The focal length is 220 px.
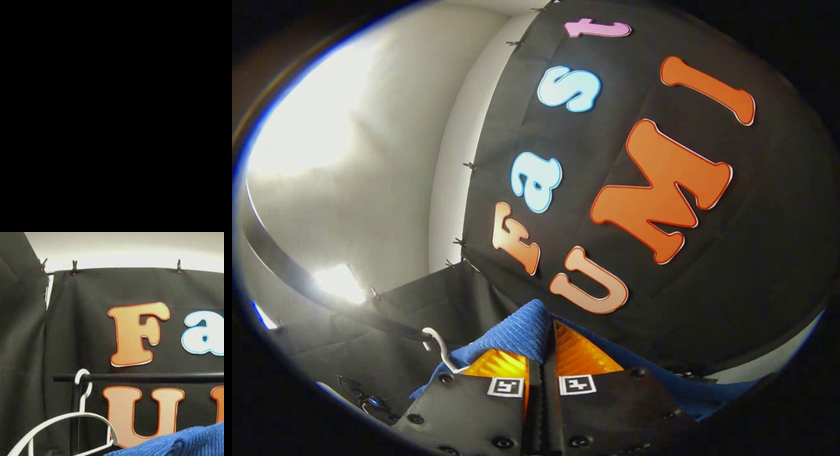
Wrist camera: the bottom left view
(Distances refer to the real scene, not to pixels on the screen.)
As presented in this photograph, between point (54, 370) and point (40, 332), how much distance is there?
0.719ft

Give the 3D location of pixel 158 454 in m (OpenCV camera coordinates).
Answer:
(0.028, 0.078, 0.112)

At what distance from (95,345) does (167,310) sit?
14.25 inches

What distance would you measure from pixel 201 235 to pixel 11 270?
5.051 feet

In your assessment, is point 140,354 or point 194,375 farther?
point 140,354

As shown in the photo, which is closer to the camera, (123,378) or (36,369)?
(123,378)

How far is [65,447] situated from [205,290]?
105.0cm

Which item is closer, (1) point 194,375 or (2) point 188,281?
(1) point 194,375

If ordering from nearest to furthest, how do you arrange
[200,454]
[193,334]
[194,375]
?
1. [200,454]
2. [194,375]
3. [193,334]

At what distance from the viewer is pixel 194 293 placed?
3.038 feet

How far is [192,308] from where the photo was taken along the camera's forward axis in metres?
0.90

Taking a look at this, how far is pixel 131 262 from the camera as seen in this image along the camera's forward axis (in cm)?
107.4

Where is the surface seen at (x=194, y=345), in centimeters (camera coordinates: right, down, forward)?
(34.3, 0.5, 83.2)

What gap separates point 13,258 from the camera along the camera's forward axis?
0.66 meters

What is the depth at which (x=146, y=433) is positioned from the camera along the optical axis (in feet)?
2.49

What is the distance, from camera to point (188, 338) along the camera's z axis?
846 mm

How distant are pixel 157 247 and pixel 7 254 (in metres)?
1.19

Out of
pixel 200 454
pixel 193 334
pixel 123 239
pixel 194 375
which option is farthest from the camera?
pixel 123 239

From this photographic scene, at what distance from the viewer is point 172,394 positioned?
0.78 metres

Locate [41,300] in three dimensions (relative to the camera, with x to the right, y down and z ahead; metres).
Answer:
(-0.360, -0.254, 1.011)

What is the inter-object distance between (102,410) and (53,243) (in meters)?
1.54

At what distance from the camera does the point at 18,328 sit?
806 millimetres

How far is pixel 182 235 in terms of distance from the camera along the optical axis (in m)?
1.46
